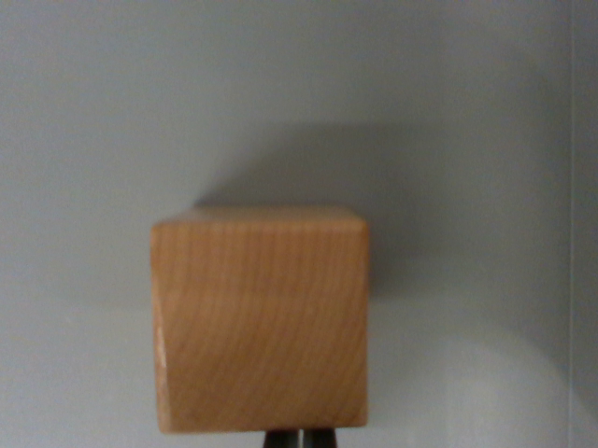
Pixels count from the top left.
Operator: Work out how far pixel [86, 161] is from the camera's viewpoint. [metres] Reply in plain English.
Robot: The distance between the lens and pixel [86, 161] is 0.153 m.
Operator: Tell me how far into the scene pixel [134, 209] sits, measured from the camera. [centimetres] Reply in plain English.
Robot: From where the picture was taken, pixel [134, 209] is about 15.5 cm away.
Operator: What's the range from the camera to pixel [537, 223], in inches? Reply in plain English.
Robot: From the viewpoint of this photo, pixel [537, 223] is 6.3 in away.
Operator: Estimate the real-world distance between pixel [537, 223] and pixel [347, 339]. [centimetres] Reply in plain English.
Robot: The segment joining pixel [537, 223] and pixel [347, 339] has a length of 7.5 cm.
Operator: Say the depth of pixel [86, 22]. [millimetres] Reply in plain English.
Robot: In this image, the depth of pixel [86, 22] is roughly 149 mm.
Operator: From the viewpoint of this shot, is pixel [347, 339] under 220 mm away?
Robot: Yes.
